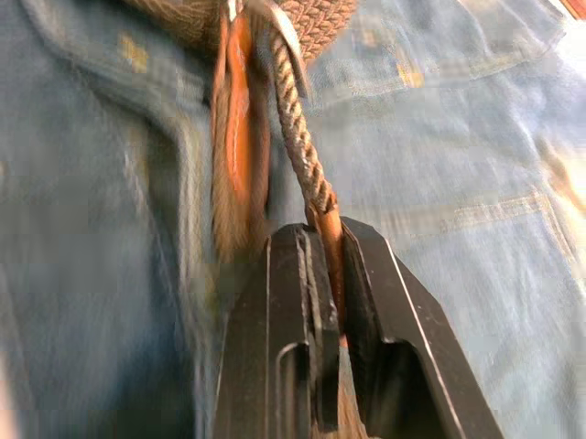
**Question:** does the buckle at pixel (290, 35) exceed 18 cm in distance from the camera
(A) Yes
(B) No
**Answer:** B

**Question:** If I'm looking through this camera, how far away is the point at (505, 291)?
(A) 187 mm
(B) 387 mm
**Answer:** A

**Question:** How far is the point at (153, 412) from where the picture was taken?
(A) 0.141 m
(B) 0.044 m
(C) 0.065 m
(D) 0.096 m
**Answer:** D

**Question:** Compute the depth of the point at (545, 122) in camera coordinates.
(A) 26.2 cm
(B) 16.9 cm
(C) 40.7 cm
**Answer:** A

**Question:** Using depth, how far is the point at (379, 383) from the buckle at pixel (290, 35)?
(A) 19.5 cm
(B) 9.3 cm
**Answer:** B

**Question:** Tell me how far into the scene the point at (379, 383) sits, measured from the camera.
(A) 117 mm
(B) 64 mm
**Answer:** B

